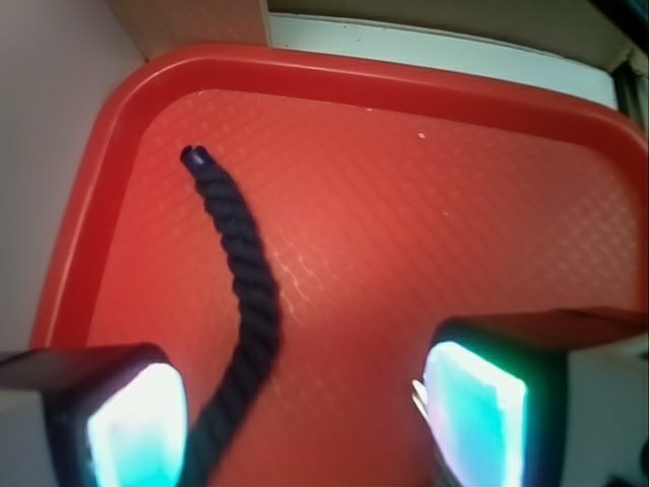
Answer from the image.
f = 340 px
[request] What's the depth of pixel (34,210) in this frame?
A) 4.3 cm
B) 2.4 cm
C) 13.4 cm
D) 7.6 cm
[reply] C
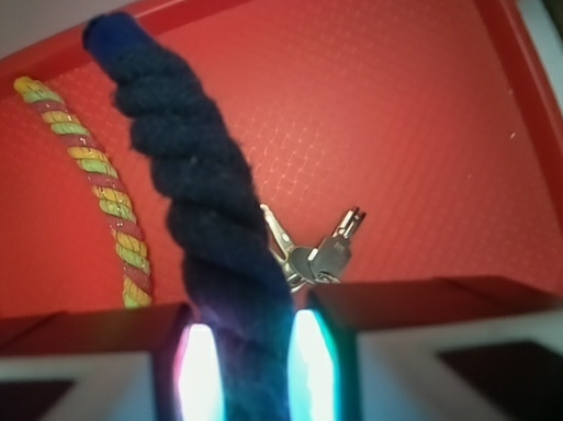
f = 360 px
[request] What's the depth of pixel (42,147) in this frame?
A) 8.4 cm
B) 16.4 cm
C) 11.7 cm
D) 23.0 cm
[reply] D
